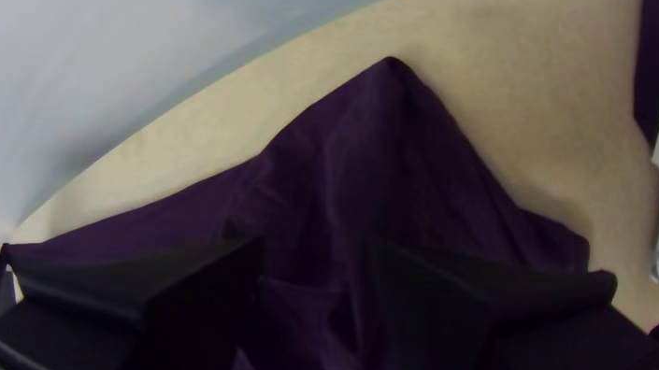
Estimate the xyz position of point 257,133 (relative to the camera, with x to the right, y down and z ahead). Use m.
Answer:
(-0.047, -0.033, 0.203)

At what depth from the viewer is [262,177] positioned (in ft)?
0.579

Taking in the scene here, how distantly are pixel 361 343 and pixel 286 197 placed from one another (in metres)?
0.086

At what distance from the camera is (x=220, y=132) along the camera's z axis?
21.6 centimetres

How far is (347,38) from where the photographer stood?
189 mm

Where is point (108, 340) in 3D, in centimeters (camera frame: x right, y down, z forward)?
(-3.3, 2.4, 3.6)

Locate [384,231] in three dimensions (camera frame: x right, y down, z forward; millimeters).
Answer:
(26, 22, 149)

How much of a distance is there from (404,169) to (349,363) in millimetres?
102

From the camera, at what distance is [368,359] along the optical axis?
14.3 cm

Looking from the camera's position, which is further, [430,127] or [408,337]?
[430,127]

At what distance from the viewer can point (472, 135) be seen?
152 mm

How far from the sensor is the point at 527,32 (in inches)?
5.73

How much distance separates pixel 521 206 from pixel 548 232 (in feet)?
0.065

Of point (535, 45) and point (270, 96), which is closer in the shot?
point (535, 45)

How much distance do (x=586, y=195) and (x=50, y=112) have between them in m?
0.437

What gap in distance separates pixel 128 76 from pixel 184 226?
15.1 centimetres

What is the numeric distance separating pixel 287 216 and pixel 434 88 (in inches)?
4.14

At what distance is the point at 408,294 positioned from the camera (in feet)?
0.252

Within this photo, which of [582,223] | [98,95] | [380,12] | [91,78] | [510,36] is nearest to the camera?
[582,223]

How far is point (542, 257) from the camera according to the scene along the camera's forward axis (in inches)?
4.91

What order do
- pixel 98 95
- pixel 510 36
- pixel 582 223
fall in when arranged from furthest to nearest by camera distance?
pixel 98 95, pixel 510 36, pixel 582 223

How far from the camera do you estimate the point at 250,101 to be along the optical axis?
210 millimetres
